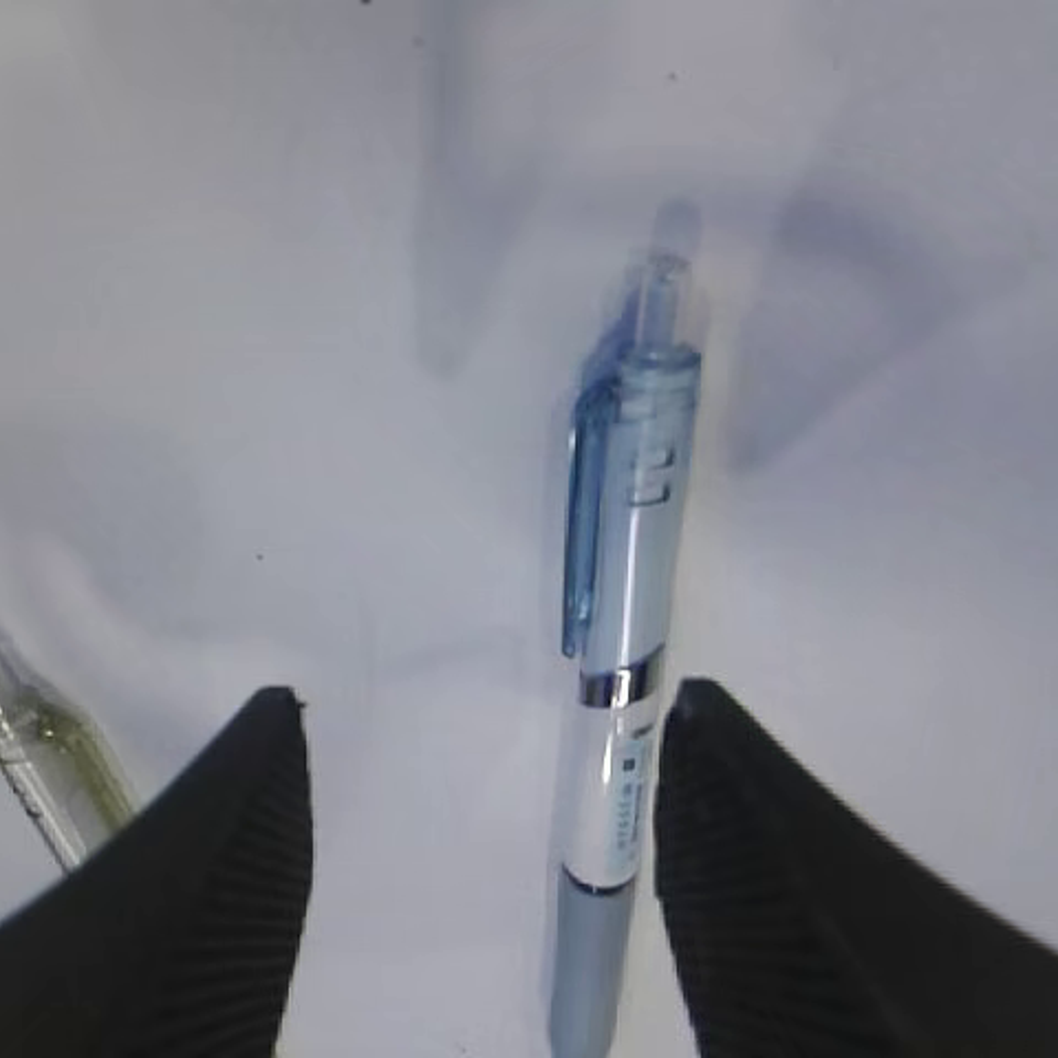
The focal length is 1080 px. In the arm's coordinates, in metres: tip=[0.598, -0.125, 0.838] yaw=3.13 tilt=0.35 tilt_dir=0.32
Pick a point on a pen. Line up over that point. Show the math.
Pen: at (635, 413)
Going straight down, the gripper lands at: (554, 540)
Error right in the image ~ 0.010 m
Error up in the image ~ 0.023 m
Image right, in the arm's axes = (cos(yaw), sin(yaw)) = (cos(3.13), sin(3.13)) = (-1.000, 0.012)
Image up, in the arm's axes = (-sin(yaw), cos(yaw)) = (-0.012, -1.000)
Move = error right * image right + error up * image up = 0.010 * (-1.000, 0.012) + 0.023 * (-0.012, -1.000) = (-0.010, -0.023) m
New position = tip + move = (0.598, -0.125) + (-0.010, -0.023) = (0.588, -0.148) m
Distance to move = sqrt((-0.010)**2 + (-0.023)**2) = 0.025 m
Lined up before moving (within 0.02 m)? 0.025 >= 0.02, so no
